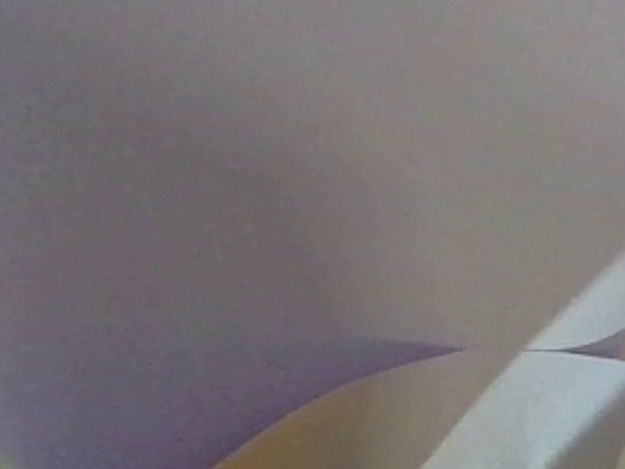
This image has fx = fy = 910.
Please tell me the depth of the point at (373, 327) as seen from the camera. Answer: 9.1 cm
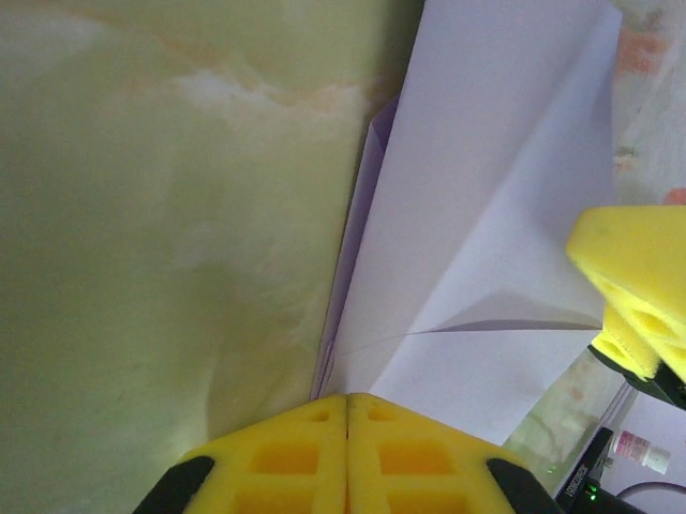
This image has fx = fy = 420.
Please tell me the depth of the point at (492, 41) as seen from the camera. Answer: 9.3 cm
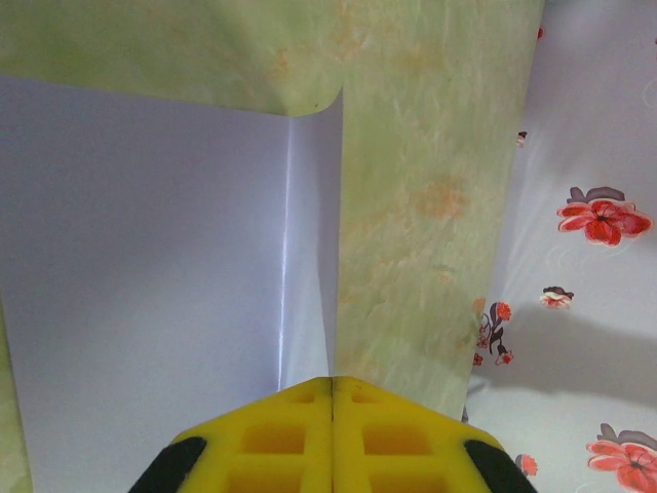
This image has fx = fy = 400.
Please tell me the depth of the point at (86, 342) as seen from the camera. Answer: 10.6 cm
